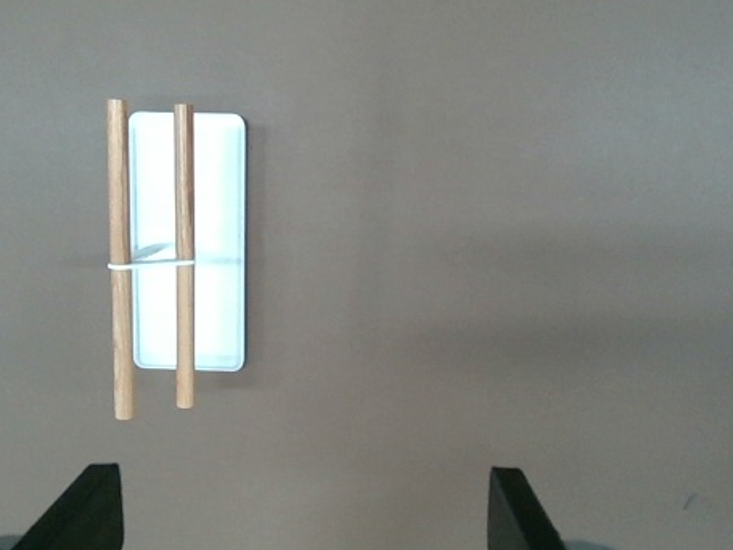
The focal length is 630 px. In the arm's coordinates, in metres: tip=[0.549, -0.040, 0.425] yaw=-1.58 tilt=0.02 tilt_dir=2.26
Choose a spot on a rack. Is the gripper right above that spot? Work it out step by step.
Rack: at (208, 240)
Where the gripper would land: (340, 288)
Offset right in the image ≈ -0.123 m
Offset up in the image ≈ 0.050 m
Image right, in the arm's axes = (cos(yaw), sin(yaw)) = (cos(-1.58), sin(-1.58)) = (-0.009, -1.000)
Image up, in the arm's axes = (-sin(yaw), cos(yaw)) = (1.000, -0.009)
Move = offset right · image right + offset up · image up = -0.123 · (-0.009, -1.000) + 0.050 · (1.000, -0.009) = (0.051, 0.123) m
Goal = tip + move = (0.549, -0.040) + (0.051, 0.123) = (0.600, 0.083) m
Distance to move = √(0.051² + 0.123²) = 0.133 m
Lined up (within 0.02 m)? 0.133 ≥ 0.02, so no
